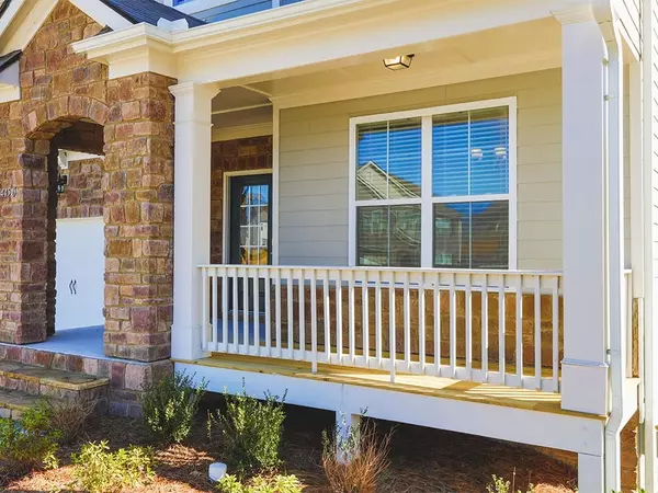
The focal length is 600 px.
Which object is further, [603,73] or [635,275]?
[635,275]

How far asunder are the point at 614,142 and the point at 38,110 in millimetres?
5149

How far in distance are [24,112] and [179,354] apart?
301cm

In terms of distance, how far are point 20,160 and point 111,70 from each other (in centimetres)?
158

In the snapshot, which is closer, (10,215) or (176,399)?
(176,399)

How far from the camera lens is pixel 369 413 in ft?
13.8

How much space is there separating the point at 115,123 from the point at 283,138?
69.6 inches

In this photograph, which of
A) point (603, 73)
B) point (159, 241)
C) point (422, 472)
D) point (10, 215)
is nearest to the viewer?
point (603, 73)

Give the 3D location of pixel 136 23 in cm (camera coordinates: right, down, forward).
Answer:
(-163, -189, 507)

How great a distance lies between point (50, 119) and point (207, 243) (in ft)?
6.80

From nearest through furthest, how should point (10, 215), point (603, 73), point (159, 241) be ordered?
1. point (603, 73)
2. point (159, 241)
3. point (10, 215)

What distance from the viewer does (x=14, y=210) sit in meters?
6.10

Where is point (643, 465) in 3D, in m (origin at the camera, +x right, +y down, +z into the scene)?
(2.34, 1.63, 4.46)

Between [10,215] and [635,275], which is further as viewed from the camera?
[10,215]

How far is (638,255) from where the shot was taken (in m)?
4.25

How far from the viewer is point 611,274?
3.51m

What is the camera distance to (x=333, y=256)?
6.03m

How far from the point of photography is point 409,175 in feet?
18.3

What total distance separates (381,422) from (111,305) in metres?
2.61

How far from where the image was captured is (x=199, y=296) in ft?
17.1

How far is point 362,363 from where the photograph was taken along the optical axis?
4348mm

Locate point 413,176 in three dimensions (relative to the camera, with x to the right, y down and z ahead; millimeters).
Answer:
(788, -646, 5547)

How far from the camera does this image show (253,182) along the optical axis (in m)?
7.82
